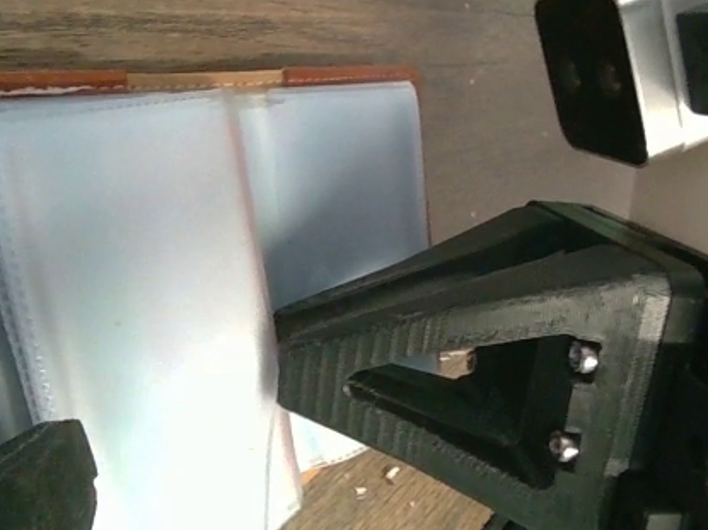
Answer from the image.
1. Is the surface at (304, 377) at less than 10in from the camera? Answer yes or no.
Yes
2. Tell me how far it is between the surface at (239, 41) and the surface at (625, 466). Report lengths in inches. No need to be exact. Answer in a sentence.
The surface at (239, 41) and the surface at (625, 466) sit about 5in from each other.
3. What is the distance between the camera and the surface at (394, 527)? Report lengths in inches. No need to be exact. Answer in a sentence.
In this image, the depth of the surface at (394, 527) is roughly 8in.
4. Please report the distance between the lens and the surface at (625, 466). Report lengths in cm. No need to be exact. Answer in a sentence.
Relative to the camera, the surface at (625, 466) sits at a depth of 14cm.
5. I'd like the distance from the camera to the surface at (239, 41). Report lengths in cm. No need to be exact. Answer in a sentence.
The camera is separated from the surface at (239, 41) by 15cm.
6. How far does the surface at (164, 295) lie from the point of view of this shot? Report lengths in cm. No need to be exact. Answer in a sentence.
Seen from the camera, the surface at (164, 295) lies at a depth of 13cm.
